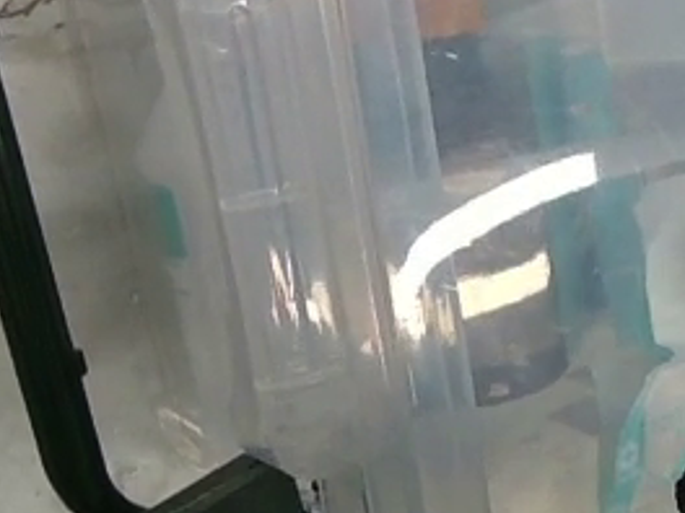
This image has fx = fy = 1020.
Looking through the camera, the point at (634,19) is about 0.13 meters away.
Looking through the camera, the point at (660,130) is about 0.13 meters away.
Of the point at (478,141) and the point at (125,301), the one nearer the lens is the point at (478,141).
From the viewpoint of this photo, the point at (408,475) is 0.12 meters away.
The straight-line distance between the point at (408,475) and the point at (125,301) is 0.13 meters.
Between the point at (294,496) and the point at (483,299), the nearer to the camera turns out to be the point at (483,299).
